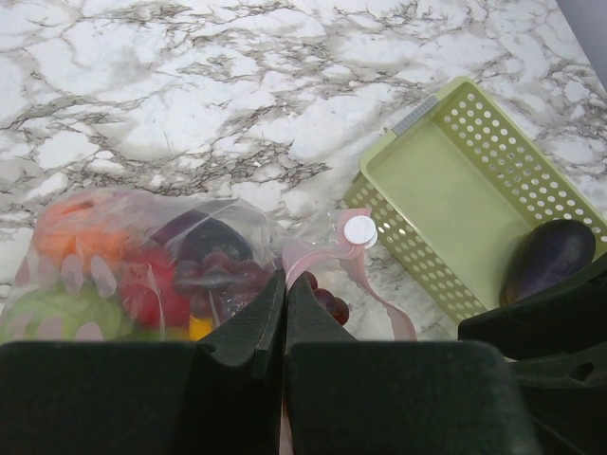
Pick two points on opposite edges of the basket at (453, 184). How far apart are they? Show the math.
Physical size ≈ 21.7 cm
Edge pixels: (409, 270), (539, 152)
Size in pixels = sqrt((539 - 409)^2 + (270 - 152)^2) = 176 px
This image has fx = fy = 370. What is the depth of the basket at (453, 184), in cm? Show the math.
Distance from the camera = focal length * physical size / size in pixels = 370 * 21.7 / 176 = 45.6 cm
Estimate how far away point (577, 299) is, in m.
0.188
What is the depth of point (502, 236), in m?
0.495
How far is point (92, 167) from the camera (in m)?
0.390
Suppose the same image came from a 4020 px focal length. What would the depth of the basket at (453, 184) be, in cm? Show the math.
Distance from the camera = focal length * physical size / size in pixels = 4020 * 21.7 / 176 = 495.6 cm
